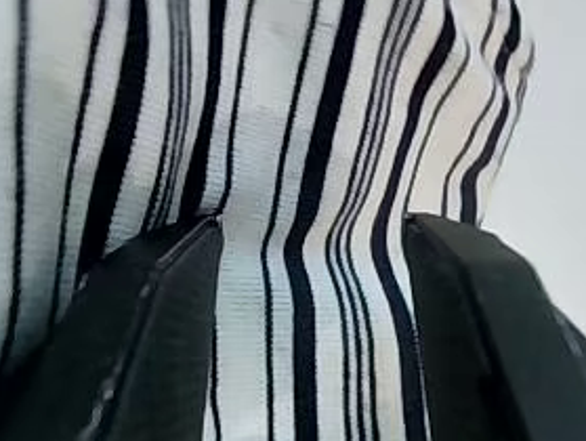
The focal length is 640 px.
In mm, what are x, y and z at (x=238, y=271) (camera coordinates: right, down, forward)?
(-9, 9, 108)

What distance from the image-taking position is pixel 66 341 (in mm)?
67

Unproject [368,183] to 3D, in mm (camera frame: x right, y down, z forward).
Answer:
(15, -7, 122)

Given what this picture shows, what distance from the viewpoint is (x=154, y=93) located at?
0.088m

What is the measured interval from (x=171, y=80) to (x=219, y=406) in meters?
0.053

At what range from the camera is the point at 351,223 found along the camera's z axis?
4.78 inches

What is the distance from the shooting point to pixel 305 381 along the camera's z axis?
0.117m

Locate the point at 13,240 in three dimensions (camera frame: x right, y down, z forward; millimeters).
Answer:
(-32, 2, 75)

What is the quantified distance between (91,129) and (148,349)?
0.030m

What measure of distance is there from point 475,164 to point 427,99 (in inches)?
0.90

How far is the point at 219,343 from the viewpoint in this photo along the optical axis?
10.5cm

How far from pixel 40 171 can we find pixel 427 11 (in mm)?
80

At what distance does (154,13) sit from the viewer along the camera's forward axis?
0.085 m

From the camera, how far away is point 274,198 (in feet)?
0.363

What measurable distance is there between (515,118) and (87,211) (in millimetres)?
106

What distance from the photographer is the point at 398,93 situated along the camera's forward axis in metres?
0.122

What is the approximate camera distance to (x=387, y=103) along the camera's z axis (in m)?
0.121

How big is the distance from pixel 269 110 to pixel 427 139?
40 mm
